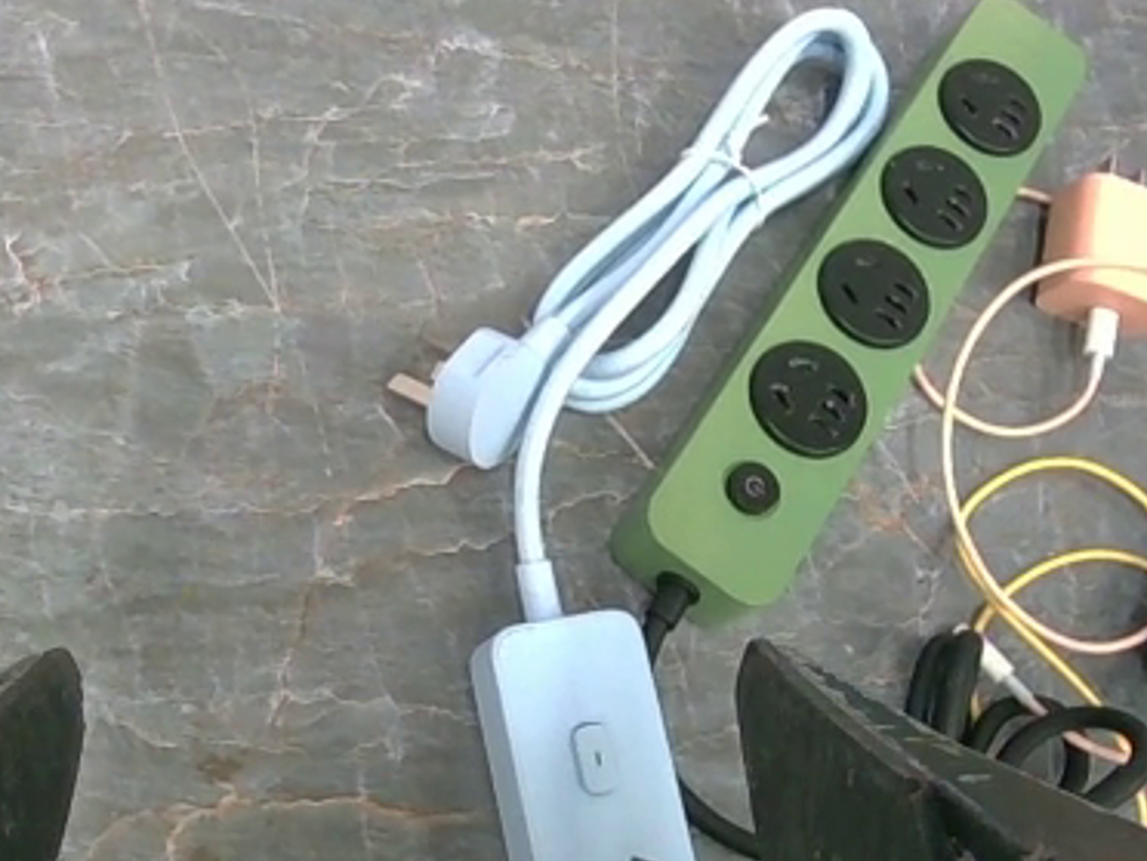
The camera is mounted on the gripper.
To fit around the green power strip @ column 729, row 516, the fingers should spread 0.045 m.
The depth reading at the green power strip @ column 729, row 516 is 0.340 m.
